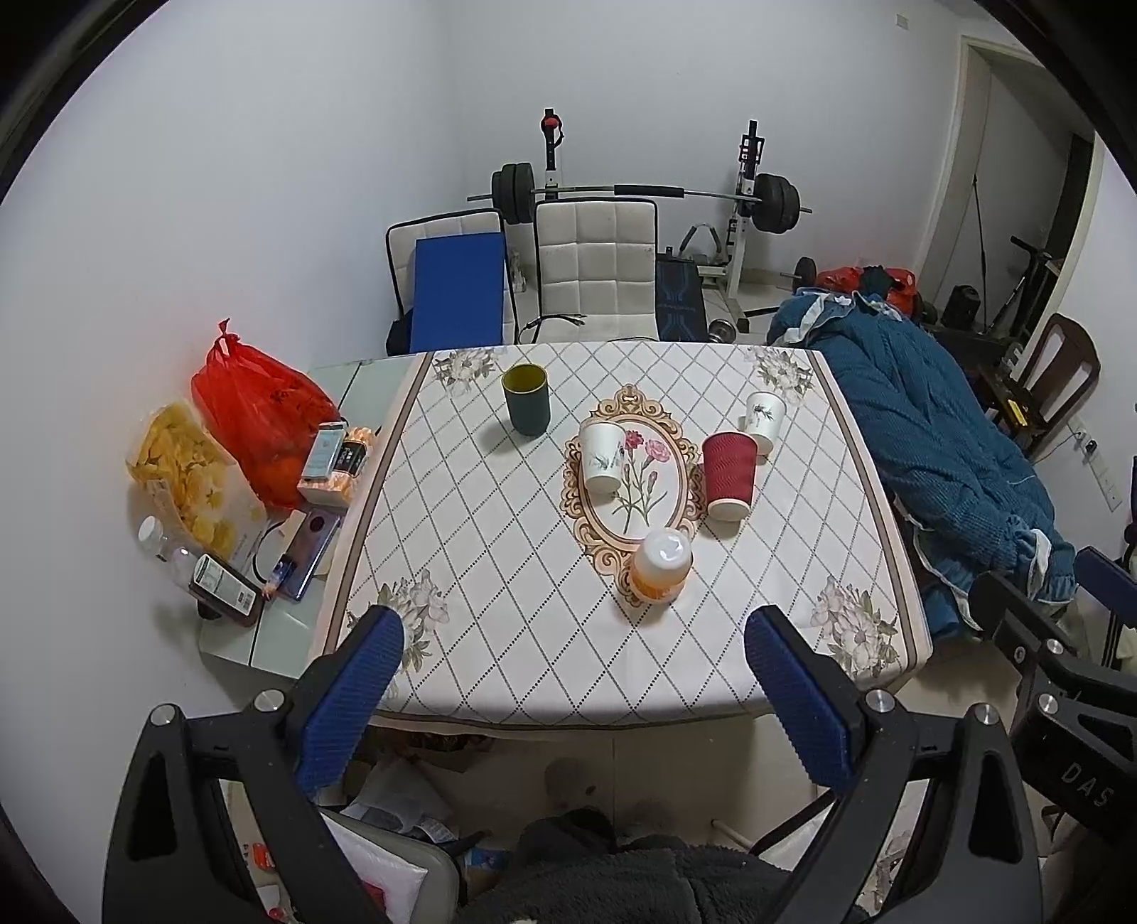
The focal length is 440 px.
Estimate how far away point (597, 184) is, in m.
1.97
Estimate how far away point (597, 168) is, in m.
1.89
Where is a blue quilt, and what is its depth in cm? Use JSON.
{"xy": [886, 377], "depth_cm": 135.9}
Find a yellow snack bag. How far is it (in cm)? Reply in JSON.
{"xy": [195, 482], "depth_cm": 47.6}
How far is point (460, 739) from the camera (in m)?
1.04
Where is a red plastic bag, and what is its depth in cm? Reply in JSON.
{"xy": [258, 406], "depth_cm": 58.9}
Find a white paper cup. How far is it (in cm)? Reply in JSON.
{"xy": [602, 438], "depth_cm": 63.7}
